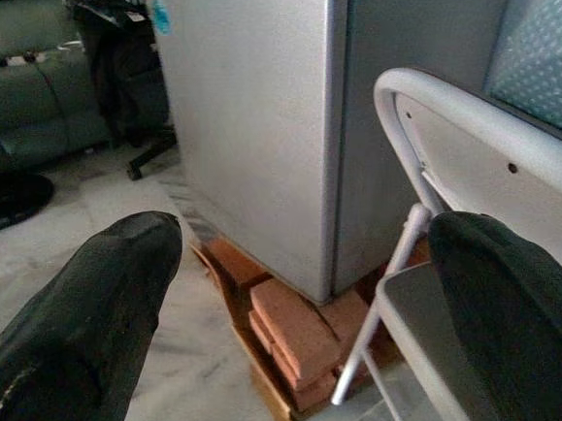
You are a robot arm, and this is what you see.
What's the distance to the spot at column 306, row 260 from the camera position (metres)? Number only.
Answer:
0.70
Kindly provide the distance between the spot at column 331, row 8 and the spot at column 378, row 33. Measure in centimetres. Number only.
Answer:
9
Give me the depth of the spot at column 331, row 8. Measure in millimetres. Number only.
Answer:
431
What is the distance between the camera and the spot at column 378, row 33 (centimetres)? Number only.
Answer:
49
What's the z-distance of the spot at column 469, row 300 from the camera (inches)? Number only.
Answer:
3
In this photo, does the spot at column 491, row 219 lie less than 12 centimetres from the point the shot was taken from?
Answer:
Yes
